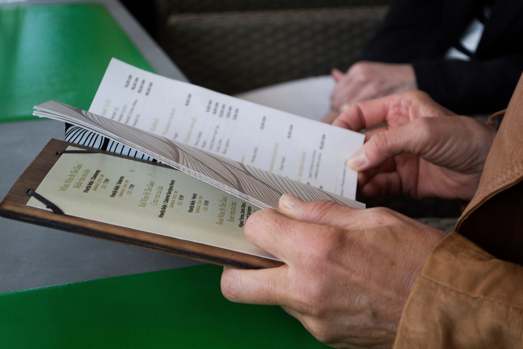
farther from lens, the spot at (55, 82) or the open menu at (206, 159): The spot at (55, 82).
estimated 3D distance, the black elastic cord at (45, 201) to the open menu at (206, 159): 12 centimetres.
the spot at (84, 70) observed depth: 74 centimetres.
